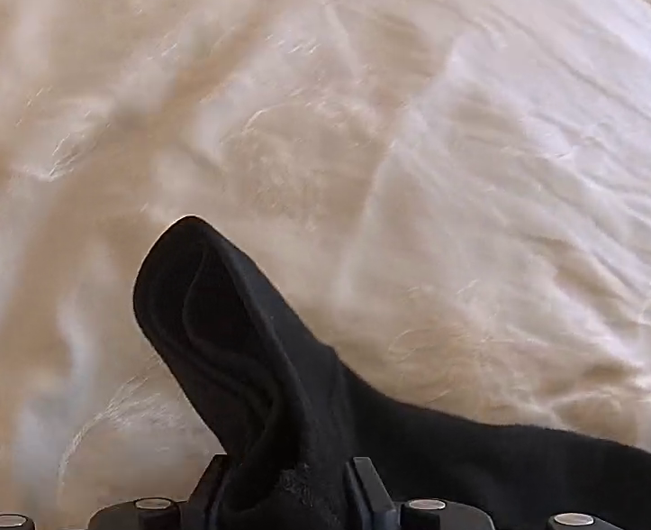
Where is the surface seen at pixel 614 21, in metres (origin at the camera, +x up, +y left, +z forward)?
(0.296, -0.347, 0.713)

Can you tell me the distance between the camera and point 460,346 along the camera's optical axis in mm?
313

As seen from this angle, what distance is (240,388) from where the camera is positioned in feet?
0.52

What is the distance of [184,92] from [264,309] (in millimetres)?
223

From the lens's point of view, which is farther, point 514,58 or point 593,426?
point 514,58

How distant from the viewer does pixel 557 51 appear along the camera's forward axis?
0.57m

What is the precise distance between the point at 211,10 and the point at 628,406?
343 mm

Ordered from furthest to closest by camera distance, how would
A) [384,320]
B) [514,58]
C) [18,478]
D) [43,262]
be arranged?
[514,58] > [384,320] > [43,262] > [18,478]

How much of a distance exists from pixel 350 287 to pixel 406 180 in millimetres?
87

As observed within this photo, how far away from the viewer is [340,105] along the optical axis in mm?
388

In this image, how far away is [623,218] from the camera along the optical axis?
0.44 m

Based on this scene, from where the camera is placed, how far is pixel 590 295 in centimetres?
37.3

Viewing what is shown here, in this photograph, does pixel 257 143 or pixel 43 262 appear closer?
pixel 43 262

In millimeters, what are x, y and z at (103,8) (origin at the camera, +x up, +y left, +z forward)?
(155, 130, 362)

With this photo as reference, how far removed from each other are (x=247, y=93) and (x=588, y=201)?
23.8cm

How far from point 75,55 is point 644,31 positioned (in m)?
0.71

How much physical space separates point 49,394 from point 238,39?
0.25m

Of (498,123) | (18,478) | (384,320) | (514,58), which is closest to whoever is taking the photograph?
(18,478)

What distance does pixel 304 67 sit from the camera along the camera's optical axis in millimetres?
398

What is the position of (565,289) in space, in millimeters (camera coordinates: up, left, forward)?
(-13, -138, 366)

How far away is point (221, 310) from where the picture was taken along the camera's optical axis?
0.16 meters

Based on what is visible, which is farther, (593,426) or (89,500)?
(593,426)

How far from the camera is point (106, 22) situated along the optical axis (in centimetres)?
35.6
